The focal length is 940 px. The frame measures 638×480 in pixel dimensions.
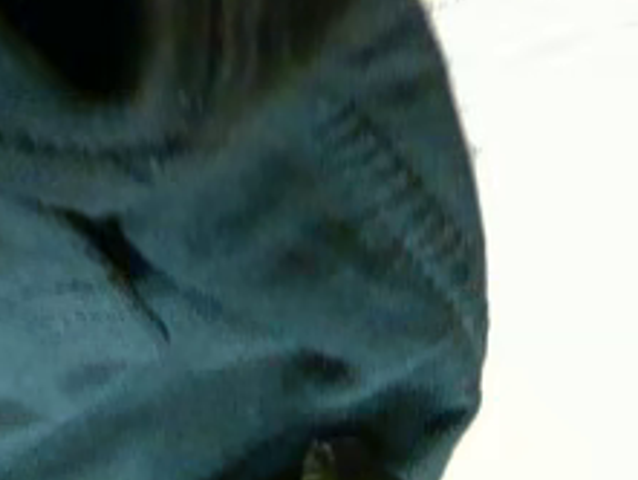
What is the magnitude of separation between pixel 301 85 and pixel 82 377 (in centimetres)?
6.8

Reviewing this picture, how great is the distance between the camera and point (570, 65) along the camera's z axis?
139 millimetres

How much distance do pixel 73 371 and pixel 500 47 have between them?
0.281 feet

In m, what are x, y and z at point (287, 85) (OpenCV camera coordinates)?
(-0.004, -0.020, 0.124)

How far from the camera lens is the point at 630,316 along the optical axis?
0.18 metres

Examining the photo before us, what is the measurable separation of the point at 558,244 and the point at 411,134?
1.61 inches

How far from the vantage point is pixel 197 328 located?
0.15m

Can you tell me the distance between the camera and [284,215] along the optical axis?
5.50 inches

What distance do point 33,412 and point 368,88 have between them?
85 millimetres

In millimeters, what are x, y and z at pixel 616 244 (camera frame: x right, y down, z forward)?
(48, 0, 169)

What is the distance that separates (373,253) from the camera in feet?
0.48

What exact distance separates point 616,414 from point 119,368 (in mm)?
103

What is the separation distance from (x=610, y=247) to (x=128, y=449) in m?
0.09

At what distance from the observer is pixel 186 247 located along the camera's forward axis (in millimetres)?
141

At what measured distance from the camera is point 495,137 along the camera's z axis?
147 mm

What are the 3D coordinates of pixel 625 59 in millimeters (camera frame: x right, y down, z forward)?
(42, -26, 140)

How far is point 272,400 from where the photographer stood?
0.557 ft

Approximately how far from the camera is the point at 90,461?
6.89 inches
